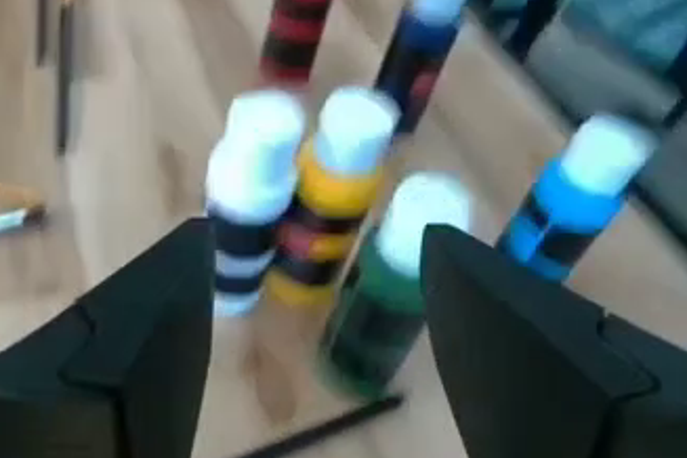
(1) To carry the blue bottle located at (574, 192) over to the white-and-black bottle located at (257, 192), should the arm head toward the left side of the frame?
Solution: Yes.
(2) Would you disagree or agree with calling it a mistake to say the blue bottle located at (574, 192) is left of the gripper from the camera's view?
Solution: Agree.
